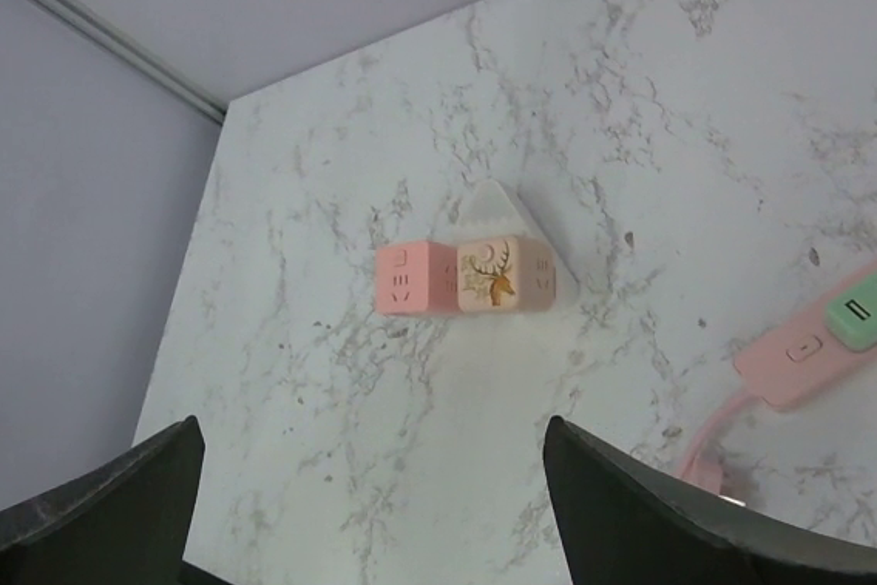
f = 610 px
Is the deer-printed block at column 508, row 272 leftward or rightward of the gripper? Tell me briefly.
Right, I think.
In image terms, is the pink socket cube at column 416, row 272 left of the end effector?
no
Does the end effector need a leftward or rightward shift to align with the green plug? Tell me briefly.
Pretty sure it's right.
